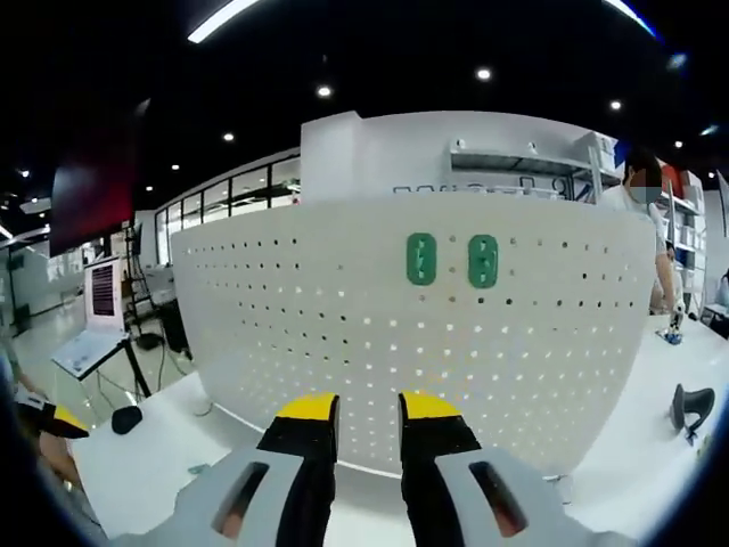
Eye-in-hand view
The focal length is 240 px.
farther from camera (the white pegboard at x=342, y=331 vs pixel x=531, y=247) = the white pegboard at x=342, y=331
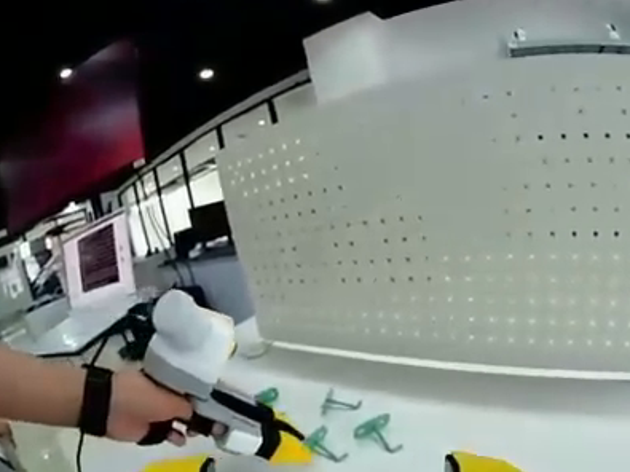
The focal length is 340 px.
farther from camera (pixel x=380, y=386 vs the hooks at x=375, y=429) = pixel x=380, y=386
